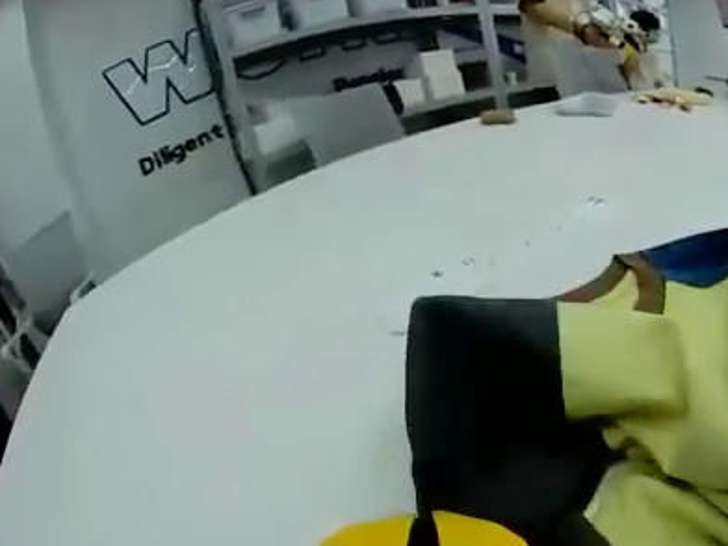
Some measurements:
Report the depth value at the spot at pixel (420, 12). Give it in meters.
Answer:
around 1.759 meters
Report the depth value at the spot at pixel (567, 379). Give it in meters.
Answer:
around 0.118 meters
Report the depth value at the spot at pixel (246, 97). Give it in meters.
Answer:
around 2.147 meters
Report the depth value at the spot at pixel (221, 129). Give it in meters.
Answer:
around 2.145 meters
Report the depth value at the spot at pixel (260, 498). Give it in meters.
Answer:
around 0.169 meters
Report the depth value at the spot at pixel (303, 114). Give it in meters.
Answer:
around 1.591 meters
